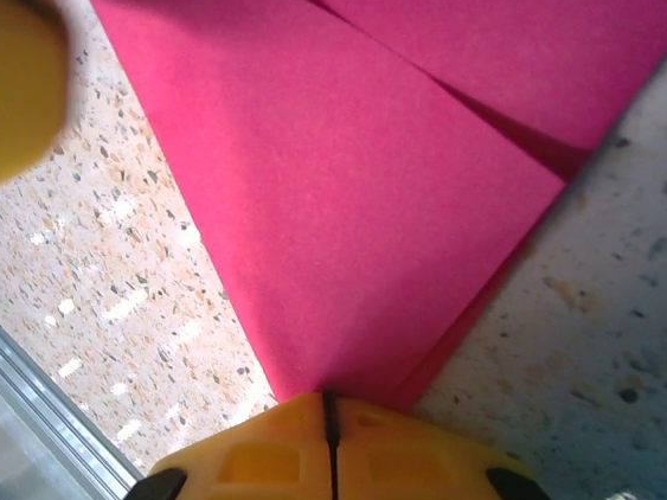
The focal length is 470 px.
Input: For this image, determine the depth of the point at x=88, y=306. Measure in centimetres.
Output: 14.5 cm
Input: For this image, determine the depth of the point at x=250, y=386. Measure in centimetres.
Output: 10.9 cm
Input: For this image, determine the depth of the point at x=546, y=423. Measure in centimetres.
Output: 6.6 cm
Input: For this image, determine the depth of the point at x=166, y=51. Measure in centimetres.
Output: 7.3 cm
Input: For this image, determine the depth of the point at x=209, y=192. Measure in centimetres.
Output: 8.4 cm
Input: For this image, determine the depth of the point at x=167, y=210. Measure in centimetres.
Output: 9.7 cm
